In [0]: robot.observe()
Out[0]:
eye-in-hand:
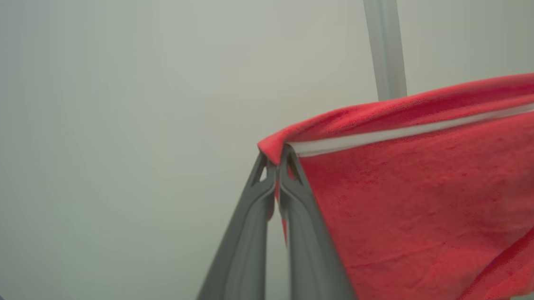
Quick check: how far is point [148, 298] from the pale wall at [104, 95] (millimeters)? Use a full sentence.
The distance from point [148, 298] to the pale wall at [104, 95] is 514 mm.
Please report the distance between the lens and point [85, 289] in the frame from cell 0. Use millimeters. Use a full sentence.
The camera sees point [85, 289] in the frame from cell 0 at a depth of 558 mm.
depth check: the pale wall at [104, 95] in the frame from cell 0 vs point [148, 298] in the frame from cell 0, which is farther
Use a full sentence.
Of the pale wall at [104, 95] in the frame from cell 0 and point [148, 298] in the frame from cell 0, the more distant from the viewpoint is point [148, 298] in the frame from cell 0.
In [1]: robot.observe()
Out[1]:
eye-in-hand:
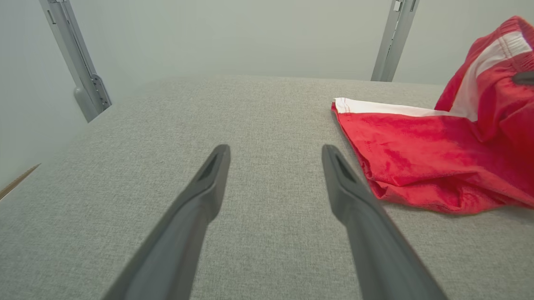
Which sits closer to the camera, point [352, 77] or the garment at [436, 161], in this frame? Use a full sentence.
Of the garment at [436, 161] and point [352, 77], the one nearer the lens is the garment at [436, 161].
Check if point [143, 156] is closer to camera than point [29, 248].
no
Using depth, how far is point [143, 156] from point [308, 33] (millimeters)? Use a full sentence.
The real-world distance between point [143, 156] and point [308, 33] is approximately 620 mm.
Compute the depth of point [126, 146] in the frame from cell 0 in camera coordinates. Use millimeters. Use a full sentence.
Measured from the camera, point [126, 146] in the frame from cell 0 is 466 mm away.
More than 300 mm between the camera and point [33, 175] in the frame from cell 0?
yes
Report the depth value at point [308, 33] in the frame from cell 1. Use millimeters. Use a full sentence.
In camera coordinates, point [308, 33] in the frame from cell 1 has a depth of 691 mm.
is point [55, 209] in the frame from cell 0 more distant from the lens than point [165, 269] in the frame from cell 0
no
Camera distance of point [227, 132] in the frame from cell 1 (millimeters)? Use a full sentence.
The distance from the camera to point [227, 132] in the frame from cell 1 is 303 mm.
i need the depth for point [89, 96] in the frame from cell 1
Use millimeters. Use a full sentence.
The depth of point [89, 96] in the frame from cell 1 is 754 mm.
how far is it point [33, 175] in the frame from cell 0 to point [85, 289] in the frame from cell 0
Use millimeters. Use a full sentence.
Point [33, 175] in the frame from cell 0 and point [85, 289] in the frame from cell 0 are 315 mm apart.
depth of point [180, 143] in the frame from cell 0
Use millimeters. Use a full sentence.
In camera coordinates, point [180, 143] in the frame from cell 0 has a depth of 483 mm.
